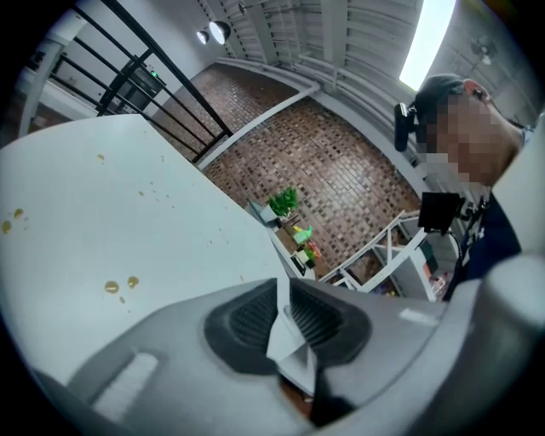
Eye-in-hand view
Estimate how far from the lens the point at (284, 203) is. ~80 cm.
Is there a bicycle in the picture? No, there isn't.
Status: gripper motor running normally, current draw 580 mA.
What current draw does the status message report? The reported current draw is 580 mA.
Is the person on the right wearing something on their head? Yes, headgear.
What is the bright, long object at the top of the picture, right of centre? It is a ceiling light that is switched on.
